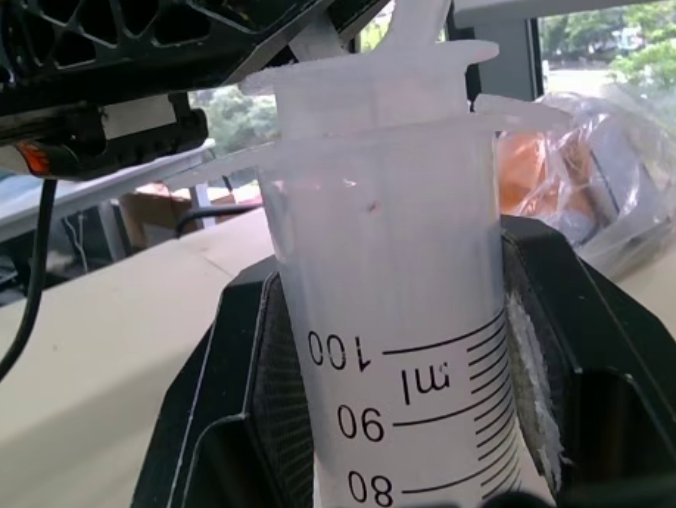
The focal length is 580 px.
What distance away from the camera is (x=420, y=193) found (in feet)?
0.241

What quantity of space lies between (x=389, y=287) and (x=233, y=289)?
0.90 inches

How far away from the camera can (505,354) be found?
8.6 cm

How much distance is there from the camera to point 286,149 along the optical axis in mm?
75

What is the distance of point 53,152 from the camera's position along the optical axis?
0.387 feet

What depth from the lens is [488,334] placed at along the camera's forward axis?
0.269ft

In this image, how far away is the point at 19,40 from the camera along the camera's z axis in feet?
0.352

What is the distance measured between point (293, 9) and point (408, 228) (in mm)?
40

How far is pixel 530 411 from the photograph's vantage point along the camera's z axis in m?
0.081

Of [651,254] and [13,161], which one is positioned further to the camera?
[651,254]

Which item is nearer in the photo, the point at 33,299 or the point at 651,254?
the point at 33,299

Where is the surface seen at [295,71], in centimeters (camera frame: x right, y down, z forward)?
(-0.6, -2.4, 7.5)

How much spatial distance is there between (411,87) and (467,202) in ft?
0.055

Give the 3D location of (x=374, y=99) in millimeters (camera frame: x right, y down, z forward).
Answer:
(5, -20, 74)

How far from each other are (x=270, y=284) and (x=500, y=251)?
1.32 inches

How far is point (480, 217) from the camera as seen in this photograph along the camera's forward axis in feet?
0.258

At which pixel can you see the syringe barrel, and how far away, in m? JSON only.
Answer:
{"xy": [399, 367], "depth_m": 0.078}

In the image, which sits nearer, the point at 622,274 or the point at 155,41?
the point at 155,41
